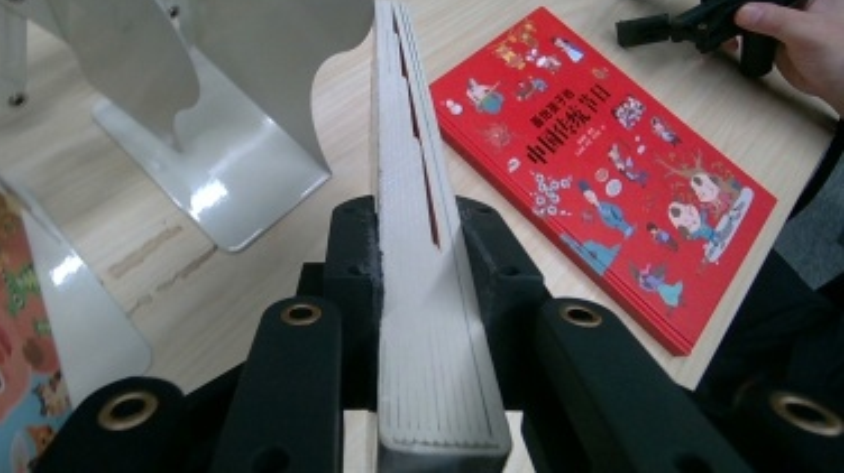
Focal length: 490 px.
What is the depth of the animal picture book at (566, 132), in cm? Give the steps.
Actual span ≈ 24.3 cm
Opposite edges: (479, 52), (729, 281)
Apparent span = √((729 - 479)² + (281 - 52)²) = 339 px
Depth = focal length · actual span / apparent span = 490 · 24.3 / 339 = 35.1 cm
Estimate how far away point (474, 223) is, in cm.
9.5
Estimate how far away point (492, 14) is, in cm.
42.6
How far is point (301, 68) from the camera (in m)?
0.27
